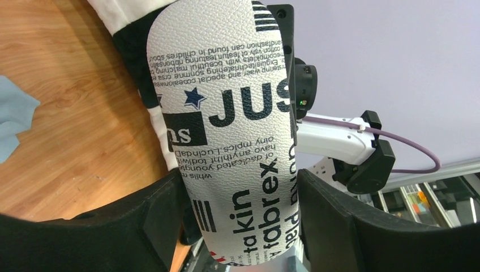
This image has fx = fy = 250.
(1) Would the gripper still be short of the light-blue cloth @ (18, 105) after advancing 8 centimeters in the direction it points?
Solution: yep
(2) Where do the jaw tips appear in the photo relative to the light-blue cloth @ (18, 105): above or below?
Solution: below
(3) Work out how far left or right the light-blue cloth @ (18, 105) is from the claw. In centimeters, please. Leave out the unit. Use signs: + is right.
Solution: -29.7
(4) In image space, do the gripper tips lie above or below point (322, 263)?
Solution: above
